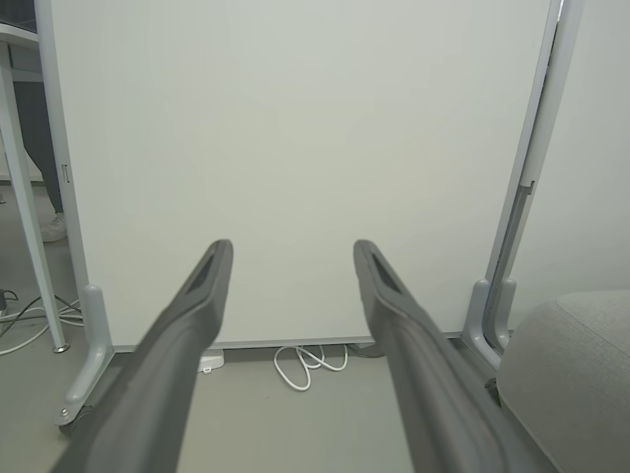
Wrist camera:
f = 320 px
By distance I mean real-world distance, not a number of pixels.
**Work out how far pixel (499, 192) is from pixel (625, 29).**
Roughly 17.0 inches.

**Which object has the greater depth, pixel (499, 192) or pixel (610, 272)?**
Pixel (610, 272) is the farther one.

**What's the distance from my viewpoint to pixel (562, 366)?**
About 20.6 inches.

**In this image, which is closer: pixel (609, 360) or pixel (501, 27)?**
It's pixel (609, 360).

